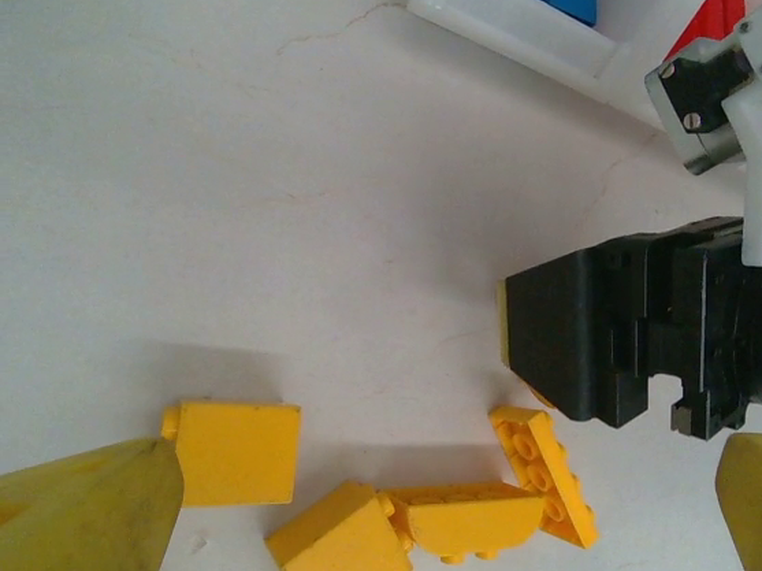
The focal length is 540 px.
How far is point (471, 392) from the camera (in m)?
0.252
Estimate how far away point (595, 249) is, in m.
0.172
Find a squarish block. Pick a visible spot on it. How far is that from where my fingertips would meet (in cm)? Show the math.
Where the fingertips would meet: at (447, 463), depth ≈ 9.4 cm
Squarish block: at (235, 448), depth ≈ 17.4 cm
Forward = object depth − fingertip depth = 17.4 − 9.4 = 8.0 cm
Right of the fingertips ≈ -6.7 cm
Down from the fingertips ≈ 2.5 cm
Total distance = √(forward² + right² + down²) = √(8.0² + (-6.7)² + 2.5²) = 10.7 cm
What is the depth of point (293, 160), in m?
0.231
